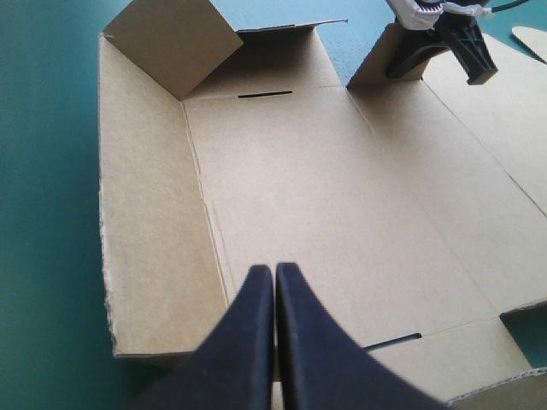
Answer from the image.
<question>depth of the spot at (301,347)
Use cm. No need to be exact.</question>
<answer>around 8 cm</answer>
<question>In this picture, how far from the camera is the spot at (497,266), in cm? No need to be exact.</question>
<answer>around 33 cm</answer>
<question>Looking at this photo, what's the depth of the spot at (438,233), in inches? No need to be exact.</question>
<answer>around 14 in</answer>
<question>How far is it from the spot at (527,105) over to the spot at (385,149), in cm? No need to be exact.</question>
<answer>around 20 cm</answer>
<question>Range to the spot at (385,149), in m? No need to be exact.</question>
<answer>around 0.41 m</answer>
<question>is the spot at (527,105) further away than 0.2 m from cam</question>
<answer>yep</answer>
